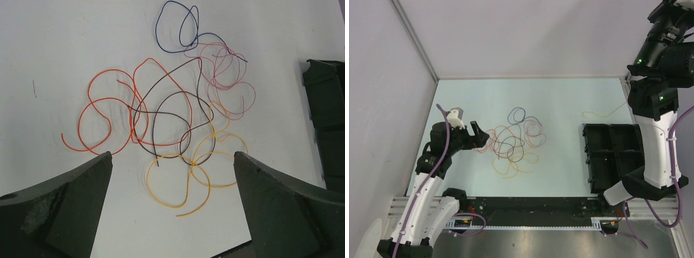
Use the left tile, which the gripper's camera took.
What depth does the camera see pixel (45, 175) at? Around 282mm.
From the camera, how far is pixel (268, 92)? Around 477mm.
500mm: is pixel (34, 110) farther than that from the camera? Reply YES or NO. NO.
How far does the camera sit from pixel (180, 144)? Around 370mm.
